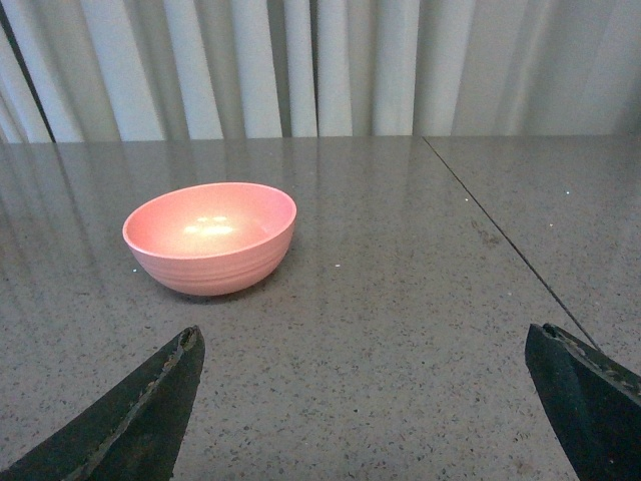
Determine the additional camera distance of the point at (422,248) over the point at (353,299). approximately 6.7 cm
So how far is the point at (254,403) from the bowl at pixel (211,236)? approximately 19.6 cm
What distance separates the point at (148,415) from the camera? approximately 7.3 cm
